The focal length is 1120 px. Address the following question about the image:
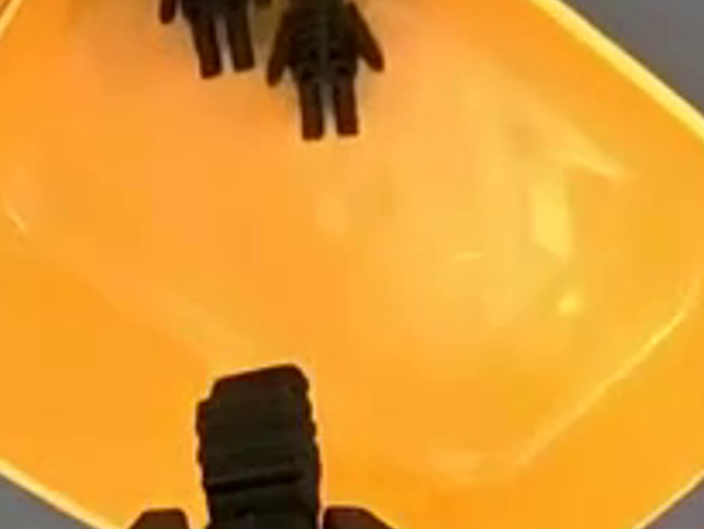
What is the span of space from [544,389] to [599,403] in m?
0.01

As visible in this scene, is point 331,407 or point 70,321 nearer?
point 70,321

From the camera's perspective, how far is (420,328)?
23.4 cm

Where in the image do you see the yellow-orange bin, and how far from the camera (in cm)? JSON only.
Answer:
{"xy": [427, 228], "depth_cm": 22.4}

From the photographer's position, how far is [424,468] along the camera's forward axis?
24.5 cm

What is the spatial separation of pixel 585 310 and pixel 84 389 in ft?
0.33

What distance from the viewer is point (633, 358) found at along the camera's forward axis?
9.26 inches

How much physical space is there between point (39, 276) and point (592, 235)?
0.350ft

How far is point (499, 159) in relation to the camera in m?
0.22

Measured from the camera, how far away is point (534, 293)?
232 millimetres

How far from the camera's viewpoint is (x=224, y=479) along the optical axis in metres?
0.11

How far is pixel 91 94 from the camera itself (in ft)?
0.68

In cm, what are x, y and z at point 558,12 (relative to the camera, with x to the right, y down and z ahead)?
(2.8, -3.6, 17.4)

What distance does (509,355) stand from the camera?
237mm

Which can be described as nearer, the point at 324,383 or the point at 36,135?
the point at 36,135

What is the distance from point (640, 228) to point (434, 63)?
2.03 inches

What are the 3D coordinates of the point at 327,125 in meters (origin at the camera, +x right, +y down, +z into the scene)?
(-0.005, -0.025, 0.212)

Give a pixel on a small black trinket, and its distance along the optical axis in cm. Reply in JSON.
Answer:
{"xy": [255, 479], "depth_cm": 10.7}
